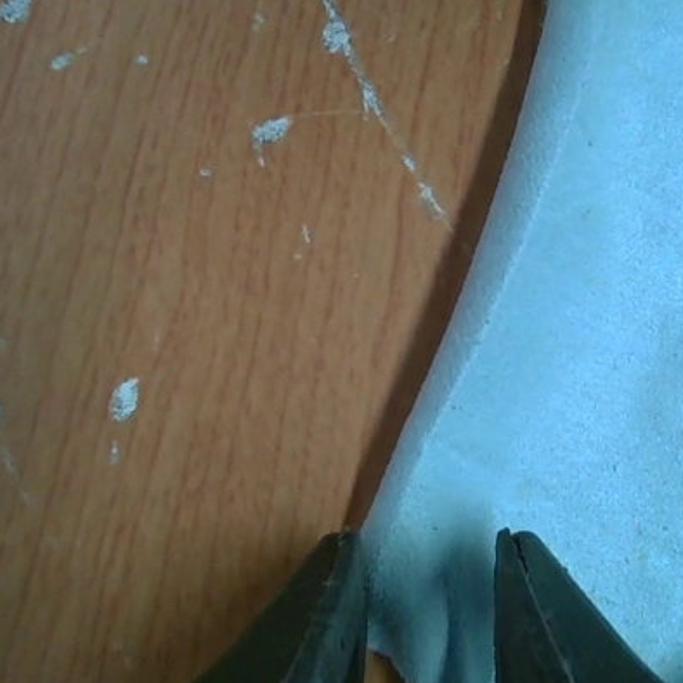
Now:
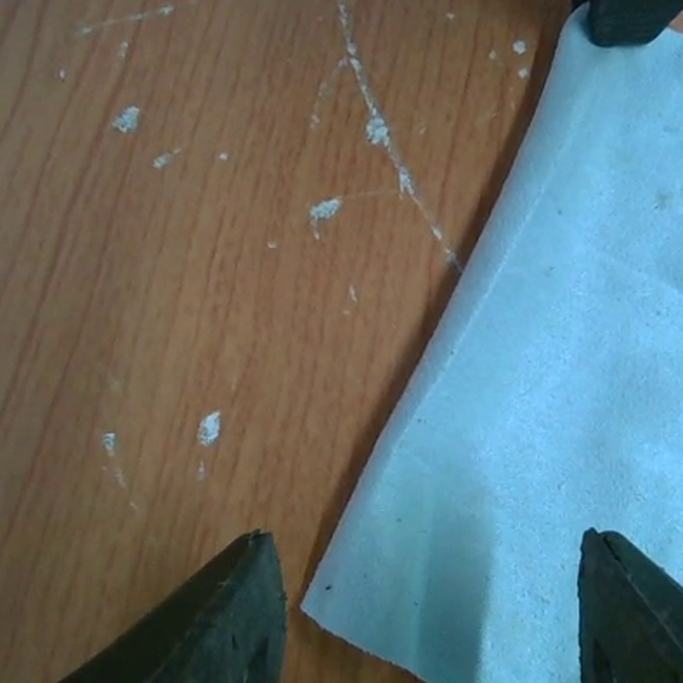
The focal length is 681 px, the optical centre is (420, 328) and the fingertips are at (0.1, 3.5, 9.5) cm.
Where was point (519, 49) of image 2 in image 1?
out of view
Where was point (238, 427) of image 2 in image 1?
[161, 397]
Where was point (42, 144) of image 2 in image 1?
out of view
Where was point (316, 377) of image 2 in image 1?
[260, 335]
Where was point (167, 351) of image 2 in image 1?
[69, 302]
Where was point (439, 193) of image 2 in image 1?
[411, 115]
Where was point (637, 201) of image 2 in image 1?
[667, 129]
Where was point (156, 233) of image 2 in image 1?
[55, 153]
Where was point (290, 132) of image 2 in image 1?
[228, 33]
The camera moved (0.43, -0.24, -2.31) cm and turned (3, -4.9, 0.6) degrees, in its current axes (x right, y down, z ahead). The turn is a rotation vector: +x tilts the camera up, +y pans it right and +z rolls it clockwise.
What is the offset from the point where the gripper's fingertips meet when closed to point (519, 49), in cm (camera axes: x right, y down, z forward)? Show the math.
Same point in image 1: out of view, so can't triangulate
Estimated depth ~ 15.1 cm
Right of the camera = (x - centre x) * depth / focal length = (519 - 420) * 15.1 / 681 = 2.2 cm
Down from the camera = (y - centre y) * depth / focal length = (49 - 328) * 15.1 / 681 = -6.2 cm
From the fingertips = (right, down, depth) - fingertips = (2.2, -6.2, 15.1) - (0.1, 3.5, 9.5) = (2.1, -9.7, 5.6) cm
If I closed now, would that point be between the fingertips? no
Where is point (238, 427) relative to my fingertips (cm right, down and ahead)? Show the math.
Same point in image 1: (161, 397)
Lens distortion: small
Without the rotation = (161, 397) rotated by (-3, 4.9, -0.6) degrees = (225, 433)
Parallax in x = 225 - 238 = -13 px
Pixels from centre = 225 - 420 = -195 px
Depth = (focal length * move right - pixels from centre * move ahead) / parallax = (681 * 0.43 - (-195) * (-2.31)) / (-13) = (292.83 - 450.45) / (-13) = -157.62 / (-13) = 12.1 cm
Right of the camera = (x - centre x) * depth / focal length = (238 - 420) * 12.1 / 681 = -3.2 cm
Down from the camera = (y - centre y) * depth / focal length = (427 - 328) * 12.1 / 681 = 1.8 cm
From the fingertips = (right, down, depth) - fingertips = (-3.2, 1.8, 12.1) - (0.1, 3.5, 9.5) = (-3.3, -1.7, 2.6) cm
If I closed now, would that point be between the fingertips? no
